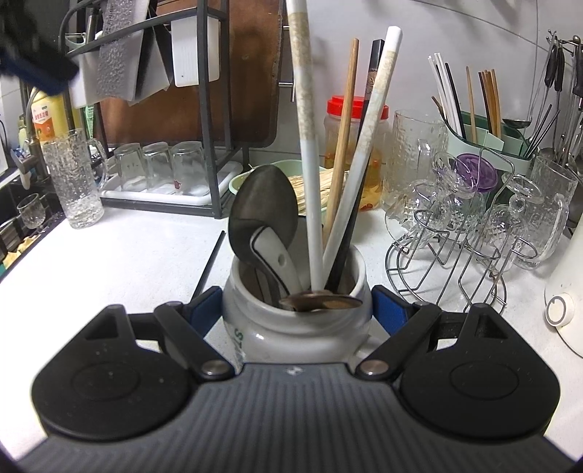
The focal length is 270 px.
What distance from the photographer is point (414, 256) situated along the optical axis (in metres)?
0.325

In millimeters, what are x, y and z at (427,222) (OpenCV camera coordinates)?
(148, 0, 278)

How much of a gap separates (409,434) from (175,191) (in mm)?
473

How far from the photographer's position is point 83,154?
341mm

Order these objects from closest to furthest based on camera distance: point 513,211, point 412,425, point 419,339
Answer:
1. point 412,425
2. point 419,339
3. point 513,211

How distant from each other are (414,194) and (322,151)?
0.247 meters

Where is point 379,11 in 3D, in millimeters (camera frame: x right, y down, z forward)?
(141, -352, 332)

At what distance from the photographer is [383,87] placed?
100mm

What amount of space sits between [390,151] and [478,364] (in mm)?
386

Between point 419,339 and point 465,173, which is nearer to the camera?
point 419,339

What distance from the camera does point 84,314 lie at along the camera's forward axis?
22.6 cm

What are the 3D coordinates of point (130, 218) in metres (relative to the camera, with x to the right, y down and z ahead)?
(-0.275, -0.008, 0.391)

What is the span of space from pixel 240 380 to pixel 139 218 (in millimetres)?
422

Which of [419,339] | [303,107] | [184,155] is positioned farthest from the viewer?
[184,155]

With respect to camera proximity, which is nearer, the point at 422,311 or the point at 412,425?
the point at 412,425

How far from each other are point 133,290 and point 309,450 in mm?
303

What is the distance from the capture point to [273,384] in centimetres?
4.9

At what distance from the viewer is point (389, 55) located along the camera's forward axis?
0.095 meters

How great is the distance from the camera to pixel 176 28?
0.255 m

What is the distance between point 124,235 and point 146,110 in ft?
0.796

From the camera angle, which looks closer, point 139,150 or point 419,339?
point 419,339

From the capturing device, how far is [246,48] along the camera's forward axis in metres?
0.365

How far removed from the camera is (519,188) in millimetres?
235
